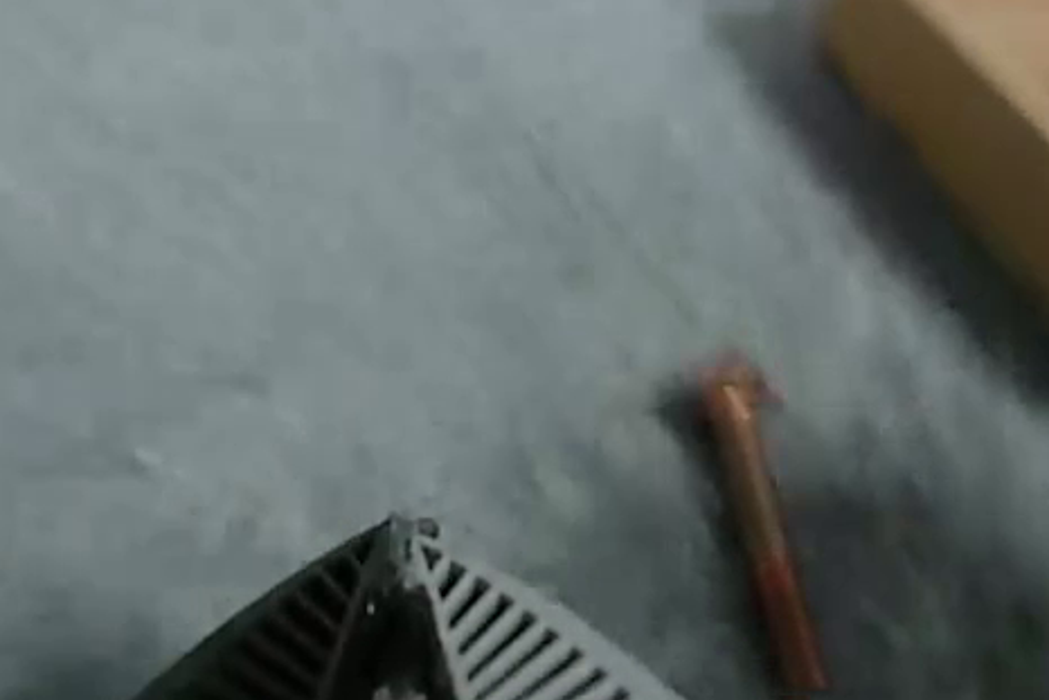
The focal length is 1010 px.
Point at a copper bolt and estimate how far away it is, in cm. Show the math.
Pixel: (732, 386)
Opposite edges: (726, 364), (815, 692)
Apparent size = sqrt((815 - 726)^2 + (692 - 364)^2) = 340 px
Actual size ≈ 8.1 cm
Distance from the camera = focal length * actual size / apparent size = 1010 * 8.1 / 340 = 24.1 cm
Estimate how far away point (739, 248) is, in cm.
28.2
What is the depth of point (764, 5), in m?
0.35
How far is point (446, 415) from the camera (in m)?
0.26
